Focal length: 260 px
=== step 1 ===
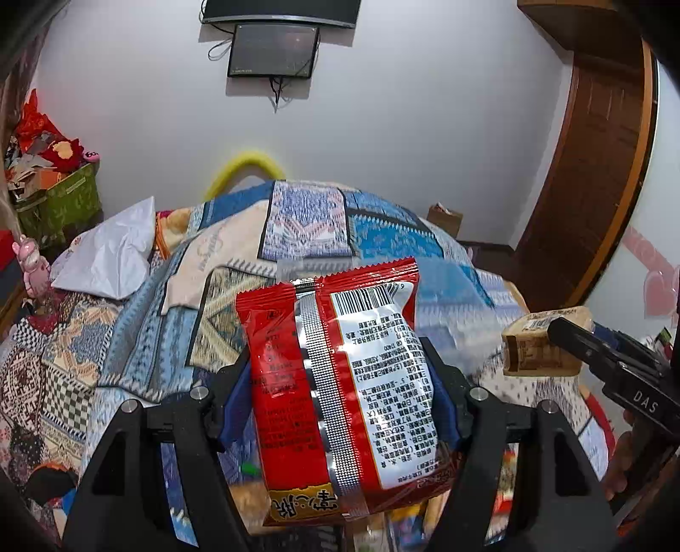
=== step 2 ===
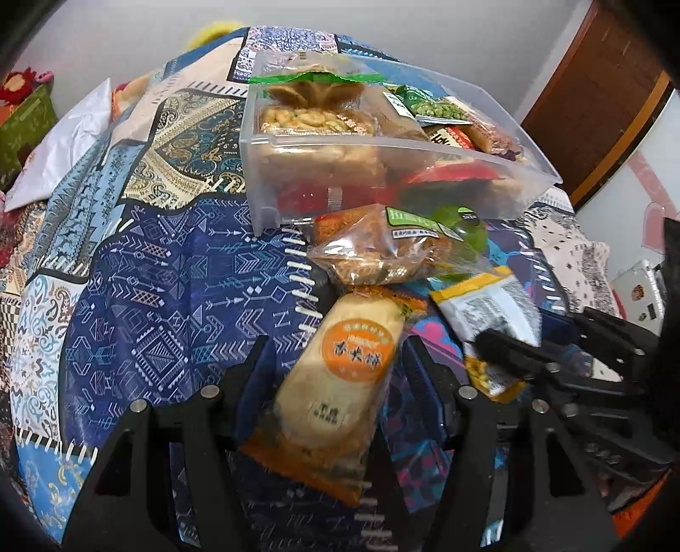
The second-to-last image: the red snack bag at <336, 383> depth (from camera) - 8.6 centimetres
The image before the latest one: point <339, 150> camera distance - 128.1 centimetres
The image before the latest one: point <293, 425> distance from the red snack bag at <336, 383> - 2.2 centimetres
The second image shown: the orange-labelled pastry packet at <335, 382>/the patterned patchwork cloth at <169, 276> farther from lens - the patterned patchwork cloth
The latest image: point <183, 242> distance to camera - 15.2 centimetres
